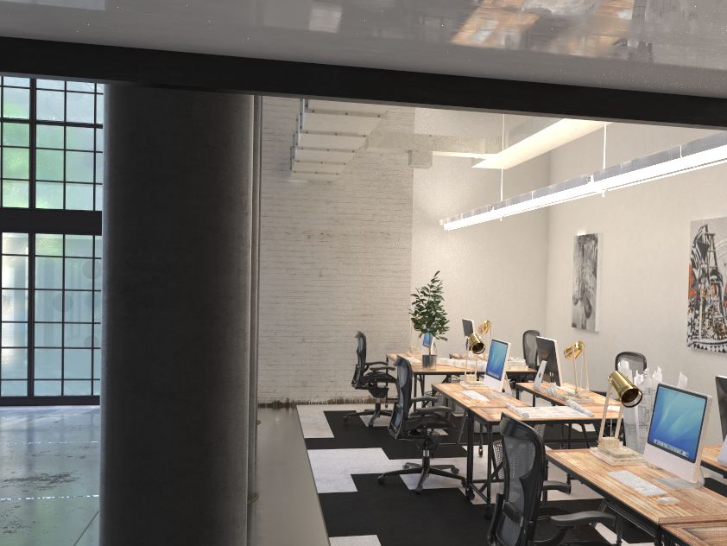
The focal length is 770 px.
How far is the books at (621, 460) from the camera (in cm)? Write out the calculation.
Endpoints: (590, 448), (647, 464)
Actual span: about 33.7 cm
Apparent span = sqrt((647 - 590)^2 + (464 - 448)^2) = 59 px
Depth = focal length * actual span / apparent span = 770 * 33.7 / 59 = 439.8 cm
